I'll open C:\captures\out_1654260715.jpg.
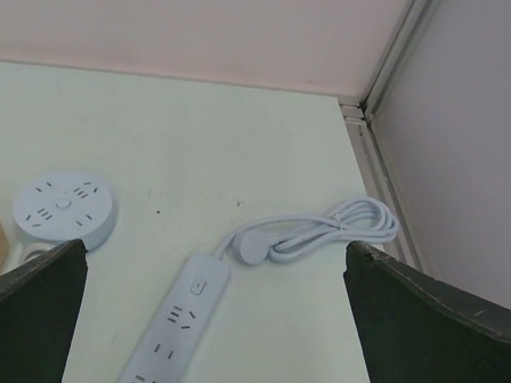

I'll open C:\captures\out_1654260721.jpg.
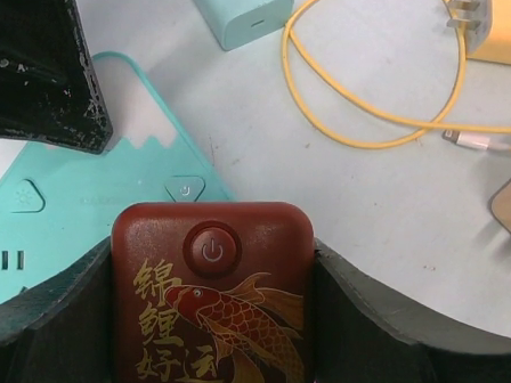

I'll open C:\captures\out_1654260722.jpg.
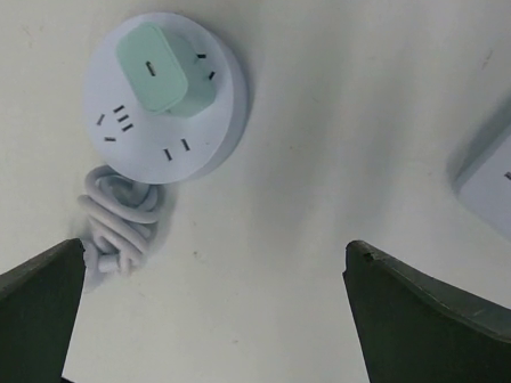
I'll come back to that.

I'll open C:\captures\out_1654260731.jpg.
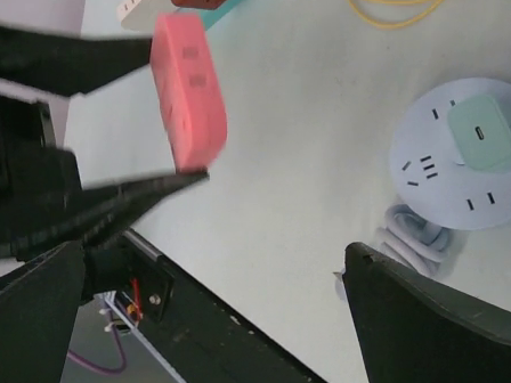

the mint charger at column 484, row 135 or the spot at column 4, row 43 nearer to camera the spot at column 4, row 43
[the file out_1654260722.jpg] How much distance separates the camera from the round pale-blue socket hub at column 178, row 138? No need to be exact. 10 inches
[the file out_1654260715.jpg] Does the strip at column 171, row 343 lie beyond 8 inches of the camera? yes
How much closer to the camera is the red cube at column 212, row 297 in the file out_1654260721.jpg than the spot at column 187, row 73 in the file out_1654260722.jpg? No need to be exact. 3 inches
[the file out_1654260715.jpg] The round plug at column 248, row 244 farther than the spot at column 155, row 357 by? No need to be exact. 4 inches
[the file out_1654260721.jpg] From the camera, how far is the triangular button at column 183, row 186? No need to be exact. 7 inches
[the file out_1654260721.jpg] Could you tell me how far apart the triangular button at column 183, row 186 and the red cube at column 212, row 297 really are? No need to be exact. 3 inches
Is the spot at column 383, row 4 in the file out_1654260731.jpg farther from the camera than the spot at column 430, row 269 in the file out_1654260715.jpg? no
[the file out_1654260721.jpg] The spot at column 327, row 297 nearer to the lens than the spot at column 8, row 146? yes
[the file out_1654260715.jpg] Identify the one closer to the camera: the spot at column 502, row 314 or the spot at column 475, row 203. the spot at column 502, row 314
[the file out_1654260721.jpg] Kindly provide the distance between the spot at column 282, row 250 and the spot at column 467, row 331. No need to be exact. 2 inches
